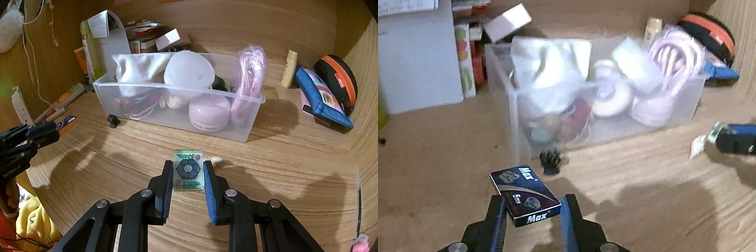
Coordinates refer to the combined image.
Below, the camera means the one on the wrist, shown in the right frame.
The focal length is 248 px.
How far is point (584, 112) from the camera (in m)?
0.226
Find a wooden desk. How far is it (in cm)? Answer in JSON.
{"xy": [635, 201], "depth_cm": 19.6}
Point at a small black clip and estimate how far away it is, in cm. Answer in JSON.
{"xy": [553, 159], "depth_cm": 22.4}
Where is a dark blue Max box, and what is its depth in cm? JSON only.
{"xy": [526, 197], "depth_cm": 13.1}
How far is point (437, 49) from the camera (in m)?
0.295
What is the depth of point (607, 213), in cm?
18.7
